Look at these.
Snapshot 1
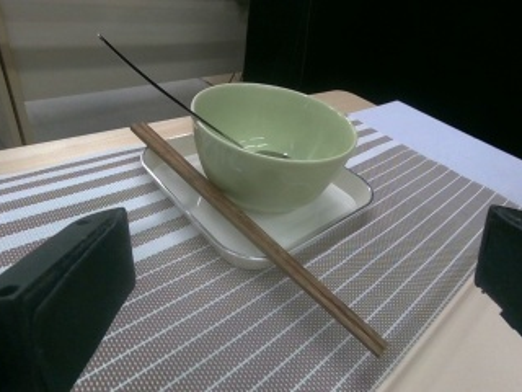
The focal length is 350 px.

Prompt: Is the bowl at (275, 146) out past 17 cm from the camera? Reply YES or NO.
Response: YES

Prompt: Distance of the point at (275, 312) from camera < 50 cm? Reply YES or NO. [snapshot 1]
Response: YES

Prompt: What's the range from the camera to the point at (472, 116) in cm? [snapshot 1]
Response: 104.4 cm

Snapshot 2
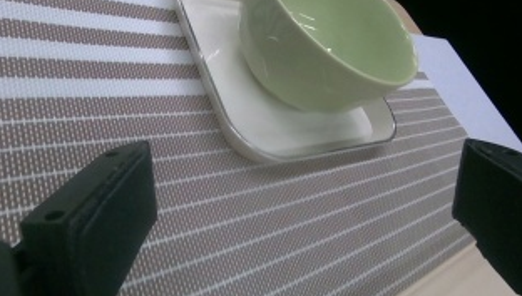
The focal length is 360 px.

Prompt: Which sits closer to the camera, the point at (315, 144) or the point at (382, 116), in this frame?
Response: the point at (315, 144)

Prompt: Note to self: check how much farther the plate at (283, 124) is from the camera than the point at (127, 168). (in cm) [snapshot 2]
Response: 14.9 cm

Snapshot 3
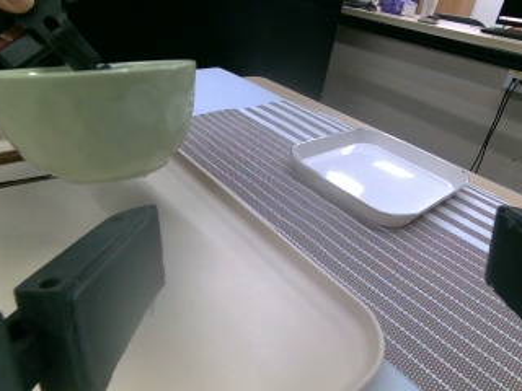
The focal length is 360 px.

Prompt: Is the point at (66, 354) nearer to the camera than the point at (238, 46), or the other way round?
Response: the point at (66, 354)

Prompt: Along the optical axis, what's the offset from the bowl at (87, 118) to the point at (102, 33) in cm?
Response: 65.0 cm

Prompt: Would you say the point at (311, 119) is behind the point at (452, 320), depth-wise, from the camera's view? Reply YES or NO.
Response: YES

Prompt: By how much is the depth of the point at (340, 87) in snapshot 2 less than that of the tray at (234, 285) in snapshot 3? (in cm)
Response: 4.0 cm

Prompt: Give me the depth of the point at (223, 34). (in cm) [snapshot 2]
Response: 24.4 cm

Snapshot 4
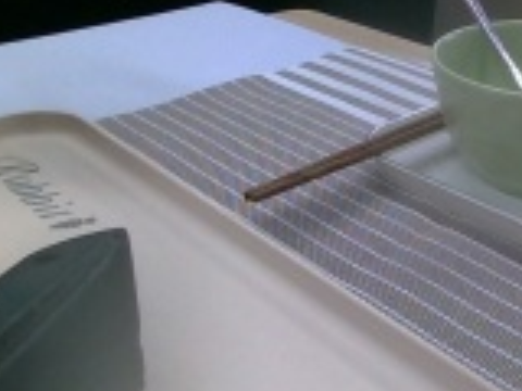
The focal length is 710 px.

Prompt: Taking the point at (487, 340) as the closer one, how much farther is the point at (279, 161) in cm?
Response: 14.8 cm

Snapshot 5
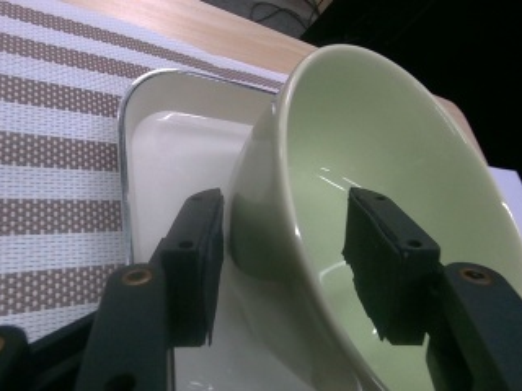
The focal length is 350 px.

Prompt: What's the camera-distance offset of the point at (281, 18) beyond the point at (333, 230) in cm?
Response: 149.3 cm

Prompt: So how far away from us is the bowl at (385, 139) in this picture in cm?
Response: 15.2 cm

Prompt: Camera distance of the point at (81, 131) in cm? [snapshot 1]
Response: 158.5 cm

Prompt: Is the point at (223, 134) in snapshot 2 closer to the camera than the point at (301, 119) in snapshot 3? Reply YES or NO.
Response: YES

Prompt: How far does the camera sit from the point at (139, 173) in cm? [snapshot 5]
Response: 13.0 cm

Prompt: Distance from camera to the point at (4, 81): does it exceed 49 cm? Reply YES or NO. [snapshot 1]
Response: YES

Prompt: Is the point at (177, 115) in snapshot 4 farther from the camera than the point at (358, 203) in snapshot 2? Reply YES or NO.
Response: YES

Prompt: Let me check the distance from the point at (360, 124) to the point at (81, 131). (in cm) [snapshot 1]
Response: 148.1 cm

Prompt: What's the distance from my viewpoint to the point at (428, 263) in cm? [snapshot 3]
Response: 26.4 cm

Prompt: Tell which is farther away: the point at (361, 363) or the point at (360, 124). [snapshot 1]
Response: the point at (360, 124)

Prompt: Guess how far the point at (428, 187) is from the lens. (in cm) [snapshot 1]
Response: 34.7 cm

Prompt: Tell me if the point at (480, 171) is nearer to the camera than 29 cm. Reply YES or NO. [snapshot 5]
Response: YES

